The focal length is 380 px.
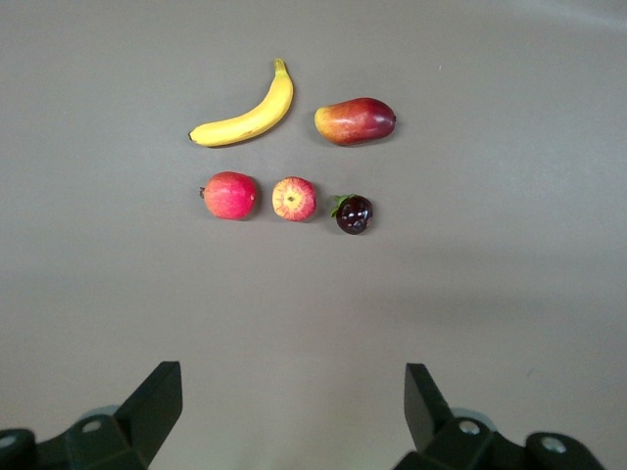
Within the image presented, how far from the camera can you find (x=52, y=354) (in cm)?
69.3

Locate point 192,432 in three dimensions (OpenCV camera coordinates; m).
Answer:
(-0.229, 0.357, 0.697)

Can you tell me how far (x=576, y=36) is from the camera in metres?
0.578

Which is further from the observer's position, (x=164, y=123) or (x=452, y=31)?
(x=164, y=123)

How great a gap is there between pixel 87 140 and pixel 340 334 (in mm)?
546

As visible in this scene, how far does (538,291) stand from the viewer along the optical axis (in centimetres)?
62.7

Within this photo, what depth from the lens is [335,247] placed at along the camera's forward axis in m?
0.641

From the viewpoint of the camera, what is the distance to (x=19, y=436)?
98 mm

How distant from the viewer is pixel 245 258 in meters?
0.652

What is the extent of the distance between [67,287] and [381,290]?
0.559 metres

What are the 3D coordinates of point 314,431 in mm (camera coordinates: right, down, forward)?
(-3, 347, 682)

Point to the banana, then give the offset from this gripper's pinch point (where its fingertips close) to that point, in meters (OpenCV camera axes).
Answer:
(247, 114), offset (-0.098, -0.258, 0.427)

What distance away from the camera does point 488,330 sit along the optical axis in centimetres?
64.0

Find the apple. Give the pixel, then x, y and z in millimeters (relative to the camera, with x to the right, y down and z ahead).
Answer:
[294, 199], at (-33, -60, 570)

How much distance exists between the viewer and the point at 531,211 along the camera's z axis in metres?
0.613

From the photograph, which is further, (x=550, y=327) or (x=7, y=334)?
(x=7, y=334)

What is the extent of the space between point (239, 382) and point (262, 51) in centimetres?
56.7

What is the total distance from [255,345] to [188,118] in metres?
0.403

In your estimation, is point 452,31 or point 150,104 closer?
point 452,31
